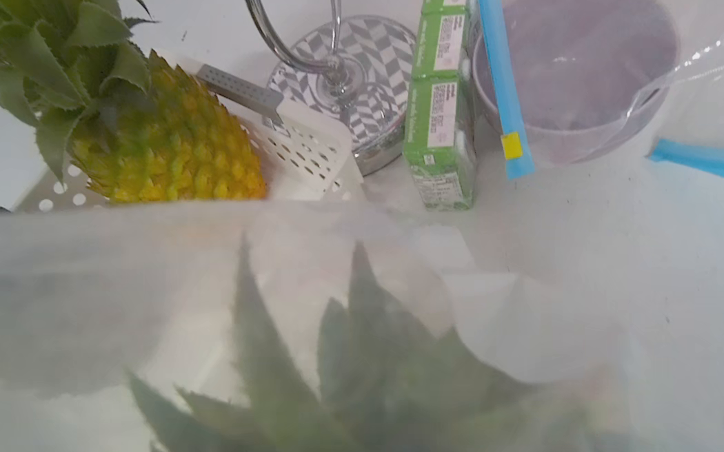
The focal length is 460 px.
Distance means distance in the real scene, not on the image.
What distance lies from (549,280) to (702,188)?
9.7 centimetres

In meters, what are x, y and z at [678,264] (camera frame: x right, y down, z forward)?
(0.171, 0.019, 0.249)

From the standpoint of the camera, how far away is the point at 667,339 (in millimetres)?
239

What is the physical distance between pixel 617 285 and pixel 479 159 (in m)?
0.11

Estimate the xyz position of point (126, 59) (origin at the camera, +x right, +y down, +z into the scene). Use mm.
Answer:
(-112, -74, 223)

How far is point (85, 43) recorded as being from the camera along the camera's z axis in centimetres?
21.1

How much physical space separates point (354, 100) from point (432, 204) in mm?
97

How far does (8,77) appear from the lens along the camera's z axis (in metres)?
0.21

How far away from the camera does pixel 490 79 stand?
0.923 feet

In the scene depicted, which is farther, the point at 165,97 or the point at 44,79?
the point at 165,97

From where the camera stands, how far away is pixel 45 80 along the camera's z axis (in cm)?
20.6

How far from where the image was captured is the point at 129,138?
0.24m

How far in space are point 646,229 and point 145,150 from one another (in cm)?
27.7

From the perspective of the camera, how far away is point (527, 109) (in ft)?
0.90

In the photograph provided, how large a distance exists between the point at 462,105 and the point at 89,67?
199mm

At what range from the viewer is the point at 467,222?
29.7 cm

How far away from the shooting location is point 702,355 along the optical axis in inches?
9.11

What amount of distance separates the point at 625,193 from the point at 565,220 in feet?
0.12

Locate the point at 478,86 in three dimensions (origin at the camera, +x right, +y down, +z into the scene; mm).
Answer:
(73, -81, 290)
